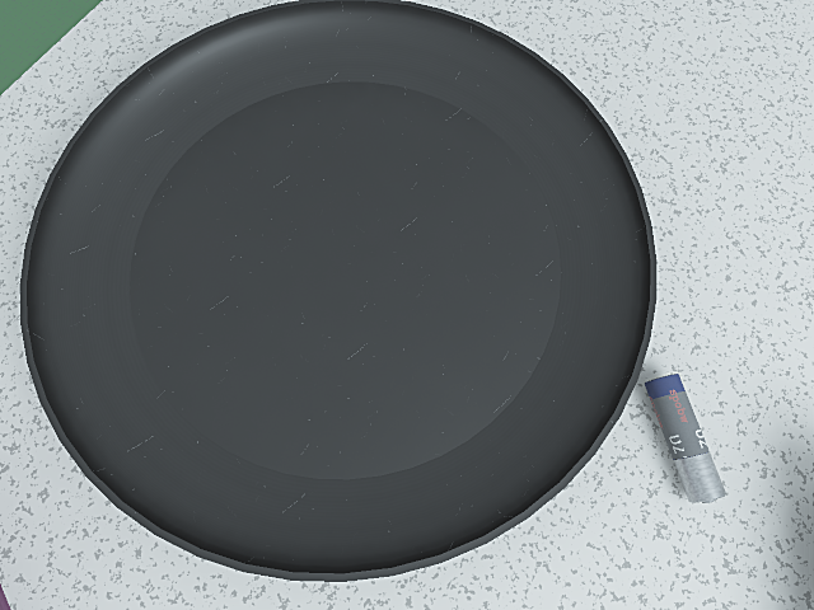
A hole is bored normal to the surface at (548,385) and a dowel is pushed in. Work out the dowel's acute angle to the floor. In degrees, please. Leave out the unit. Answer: 71
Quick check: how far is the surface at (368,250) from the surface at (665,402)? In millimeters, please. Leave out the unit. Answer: 145
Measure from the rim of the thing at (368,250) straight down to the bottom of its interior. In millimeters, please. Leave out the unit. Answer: 22
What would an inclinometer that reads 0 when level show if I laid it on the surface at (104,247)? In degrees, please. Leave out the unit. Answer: 22
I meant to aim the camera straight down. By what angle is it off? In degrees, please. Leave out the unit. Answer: 19
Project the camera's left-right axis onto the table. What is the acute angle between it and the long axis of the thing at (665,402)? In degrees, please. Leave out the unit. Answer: 77
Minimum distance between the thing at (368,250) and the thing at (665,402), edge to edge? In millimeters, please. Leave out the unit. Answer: 14
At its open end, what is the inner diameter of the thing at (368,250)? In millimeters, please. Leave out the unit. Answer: 265
